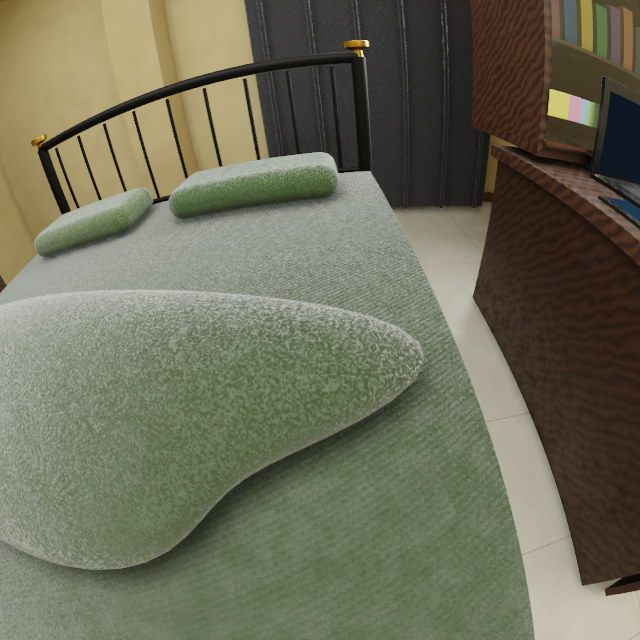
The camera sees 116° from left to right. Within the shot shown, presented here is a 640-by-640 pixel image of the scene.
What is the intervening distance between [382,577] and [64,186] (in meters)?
3.464

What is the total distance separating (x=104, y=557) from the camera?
24.4 cm

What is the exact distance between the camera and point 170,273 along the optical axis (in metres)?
0.824

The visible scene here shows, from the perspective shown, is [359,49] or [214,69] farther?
[214,69]

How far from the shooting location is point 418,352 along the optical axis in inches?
17.41

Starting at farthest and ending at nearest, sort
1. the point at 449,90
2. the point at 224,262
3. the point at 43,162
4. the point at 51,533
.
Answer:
the point at 449,90 > the point at 43,162 > the point at 224,262 > the point at 51,533

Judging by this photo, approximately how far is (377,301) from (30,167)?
3510mm

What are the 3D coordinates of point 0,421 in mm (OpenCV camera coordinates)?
(-522, 166, 308)

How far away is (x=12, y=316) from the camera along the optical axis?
463 millimetres

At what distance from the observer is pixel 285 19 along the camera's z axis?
1348 mm

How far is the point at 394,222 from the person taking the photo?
0.904 metres

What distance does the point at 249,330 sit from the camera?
0.417m

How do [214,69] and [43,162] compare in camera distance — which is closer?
[43,162]

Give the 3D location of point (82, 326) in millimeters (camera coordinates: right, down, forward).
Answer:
(-389, 11, 418)

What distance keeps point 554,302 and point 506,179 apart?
513mm

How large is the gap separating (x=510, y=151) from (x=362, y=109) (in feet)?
2.243

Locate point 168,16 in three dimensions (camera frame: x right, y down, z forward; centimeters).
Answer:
(-108.0, -216.4, 132.2)

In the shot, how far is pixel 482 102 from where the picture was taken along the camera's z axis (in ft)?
3.290

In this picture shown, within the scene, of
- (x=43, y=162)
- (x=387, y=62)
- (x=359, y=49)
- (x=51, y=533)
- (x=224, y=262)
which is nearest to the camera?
(x=51, y=533)

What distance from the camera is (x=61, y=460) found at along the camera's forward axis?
293 mm

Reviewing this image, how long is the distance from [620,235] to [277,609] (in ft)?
3.096

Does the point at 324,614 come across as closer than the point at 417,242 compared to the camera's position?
Yes

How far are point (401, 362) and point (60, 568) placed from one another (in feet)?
2.062
